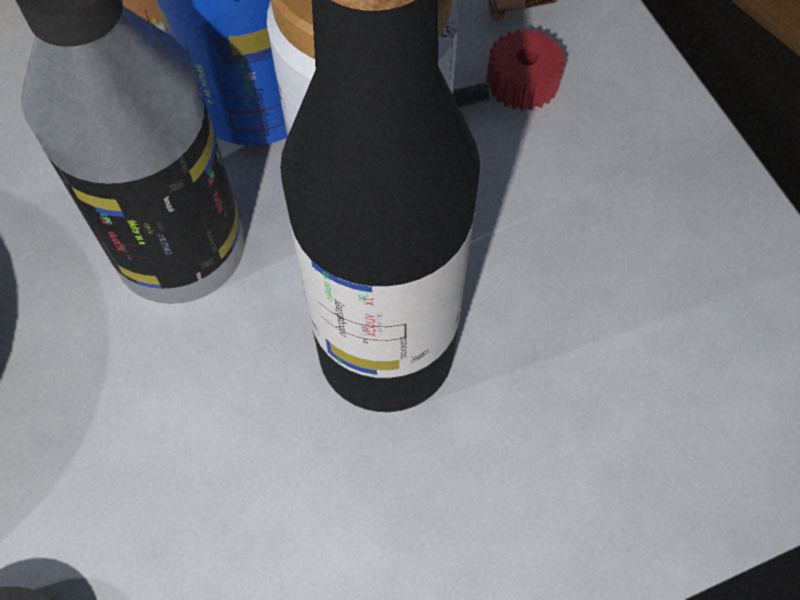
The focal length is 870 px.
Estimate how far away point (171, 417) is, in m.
0.37
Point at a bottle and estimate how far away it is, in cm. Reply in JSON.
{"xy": [132, 145], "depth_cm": 29.6}
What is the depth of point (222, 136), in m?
0.43
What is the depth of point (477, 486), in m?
0.36
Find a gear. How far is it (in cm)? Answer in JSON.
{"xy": [525, 69], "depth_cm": 43.3}
